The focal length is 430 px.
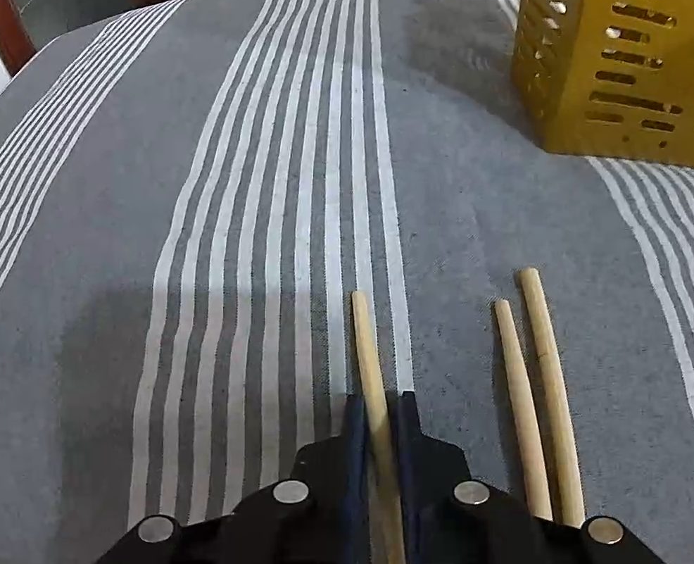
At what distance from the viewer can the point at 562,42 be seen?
139 mm

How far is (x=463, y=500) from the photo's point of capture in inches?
2.80

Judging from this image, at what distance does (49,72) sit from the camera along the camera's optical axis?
0.29m

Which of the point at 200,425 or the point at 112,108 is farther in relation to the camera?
the point at 112,108

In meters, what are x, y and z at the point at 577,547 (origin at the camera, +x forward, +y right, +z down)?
(0.057, 0.039, 0.046)

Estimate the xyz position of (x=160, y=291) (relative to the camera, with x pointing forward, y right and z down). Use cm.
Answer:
(14.5, -6.6, 0.3)

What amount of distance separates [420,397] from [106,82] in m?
0.29

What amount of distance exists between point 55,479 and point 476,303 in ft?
0.50

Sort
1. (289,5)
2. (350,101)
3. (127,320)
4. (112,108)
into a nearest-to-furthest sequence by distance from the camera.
1. (127,320)
2. (350,101)
3. (112,108)
4. (289,5)

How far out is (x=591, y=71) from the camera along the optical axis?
5.40 inches

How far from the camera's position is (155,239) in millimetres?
158

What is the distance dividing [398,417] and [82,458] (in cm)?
10.2

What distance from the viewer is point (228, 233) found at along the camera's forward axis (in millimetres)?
156

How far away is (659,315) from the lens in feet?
0.40

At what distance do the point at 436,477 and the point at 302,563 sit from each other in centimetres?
3.4

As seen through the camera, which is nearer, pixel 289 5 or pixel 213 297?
pixel 213 297

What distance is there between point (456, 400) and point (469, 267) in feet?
0.15

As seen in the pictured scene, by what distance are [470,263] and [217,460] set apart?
100 mm

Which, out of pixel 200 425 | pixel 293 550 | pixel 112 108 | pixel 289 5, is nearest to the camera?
pixel 293 550

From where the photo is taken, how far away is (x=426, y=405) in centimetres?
11.5

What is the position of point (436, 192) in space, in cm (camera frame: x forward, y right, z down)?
(15.8, 3.3, -3.4)

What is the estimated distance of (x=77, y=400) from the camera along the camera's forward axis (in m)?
0.12

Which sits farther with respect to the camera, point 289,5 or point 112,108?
point 289,5
